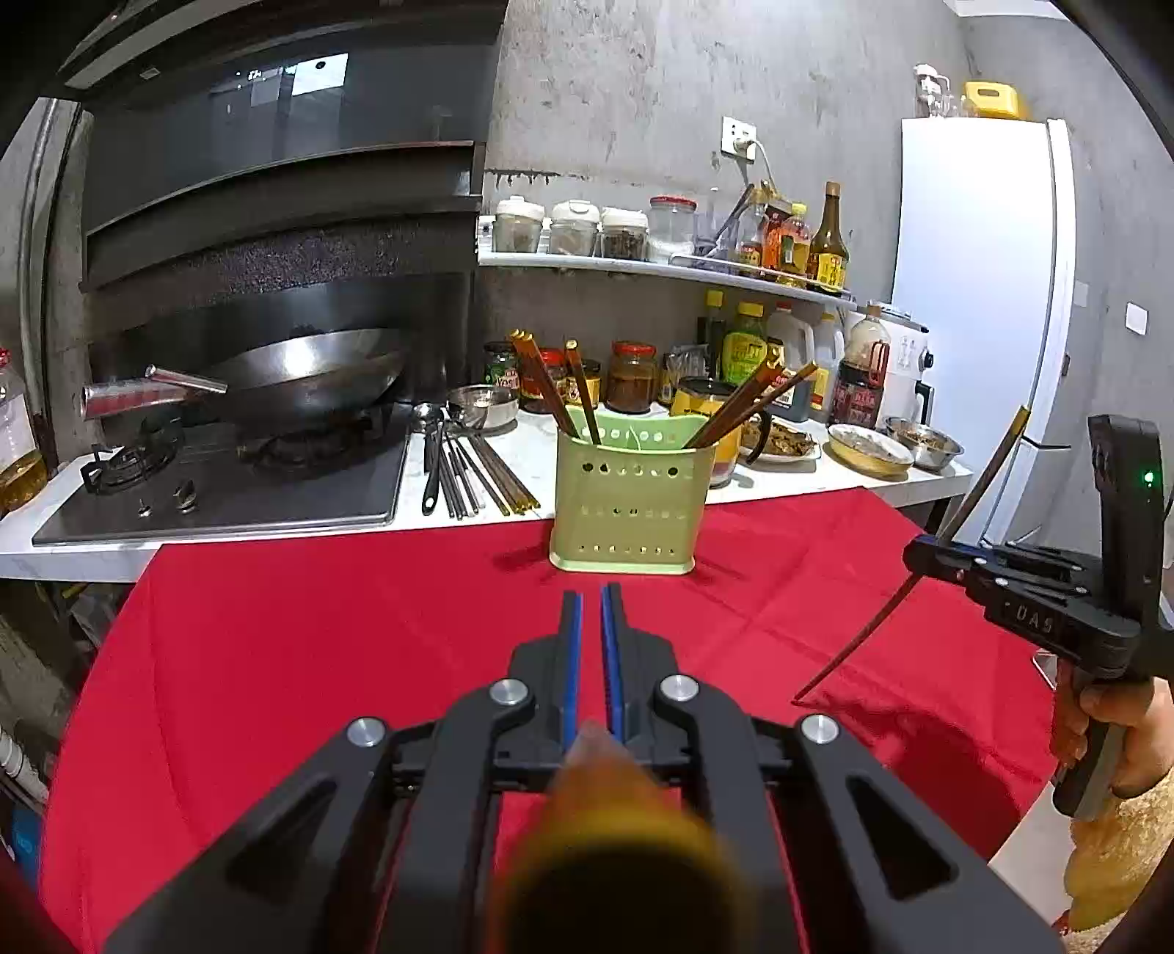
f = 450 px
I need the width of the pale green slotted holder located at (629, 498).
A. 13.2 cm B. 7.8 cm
A

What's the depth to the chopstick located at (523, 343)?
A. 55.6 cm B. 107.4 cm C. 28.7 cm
C

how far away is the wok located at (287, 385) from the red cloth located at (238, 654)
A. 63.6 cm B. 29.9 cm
B

